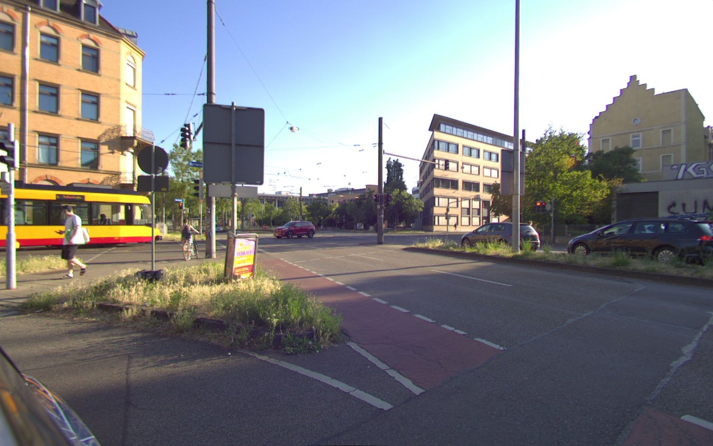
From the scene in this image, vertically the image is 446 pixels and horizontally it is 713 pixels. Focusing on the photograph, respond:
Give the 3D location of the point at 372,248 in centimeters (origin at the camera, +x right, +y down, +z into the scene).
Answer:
(110, 135, 1923)

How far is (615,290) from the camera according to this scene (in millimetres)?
7261

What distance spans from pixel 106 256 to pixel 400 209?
55.2 meters

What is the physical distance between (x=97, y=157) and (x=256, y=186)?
2577 centimetres

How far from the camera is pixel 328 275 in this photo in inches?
397

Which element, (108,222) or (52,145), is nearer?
(108,222)

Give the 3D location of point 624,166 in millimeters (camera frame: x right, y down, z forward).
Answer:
(33662, -6623, 45667)

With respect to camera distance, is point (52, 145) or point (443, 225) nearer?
point (52, 145)

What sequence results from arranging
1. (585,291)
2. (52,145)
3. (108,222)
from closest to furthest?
(585,291), (108,222), (52,145)

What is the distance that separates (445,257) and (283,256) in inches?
263

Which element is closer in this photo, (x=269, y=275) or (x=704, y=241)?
(x=269, y=275)

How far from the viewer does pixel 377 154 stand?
2396cm

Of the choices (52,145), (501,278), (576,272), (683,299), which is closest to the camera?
(683,299)

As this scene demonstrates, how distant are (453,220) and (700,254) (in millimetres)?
64456

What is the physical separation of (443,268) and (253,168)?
613 centimetres

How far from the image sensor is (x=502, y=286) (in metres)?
7.91

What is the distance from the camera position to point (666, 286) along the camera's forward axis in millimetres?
7554

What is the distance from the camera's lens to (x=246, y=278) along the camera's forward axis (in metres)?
7.71

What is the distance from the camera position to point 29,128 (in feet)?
79.9

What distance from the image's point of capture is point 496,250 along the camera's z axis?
1424cm

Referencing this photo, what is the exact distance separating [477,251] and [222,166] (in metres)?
9.90

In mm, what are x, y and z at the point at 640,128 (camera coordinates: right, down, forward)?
(42516, -13263, 54508)

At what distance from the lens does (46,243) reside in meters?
18.8
